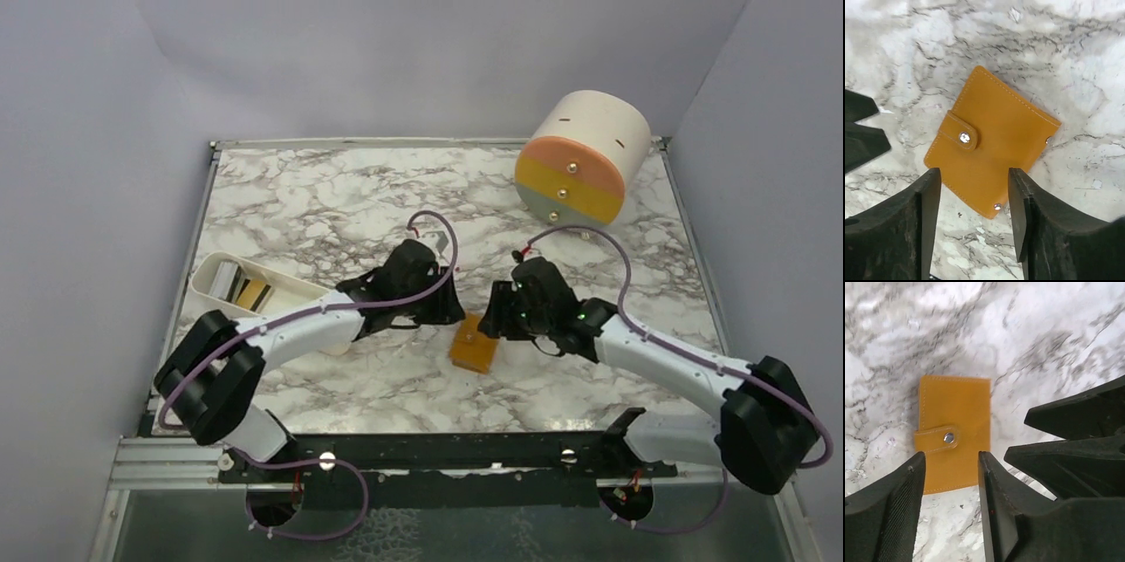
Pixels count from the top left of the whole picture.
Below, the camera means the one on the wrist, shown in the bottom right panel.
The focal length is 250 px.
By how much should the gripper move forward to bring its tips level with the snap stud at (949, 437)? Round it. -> Something like 5 centimeters.
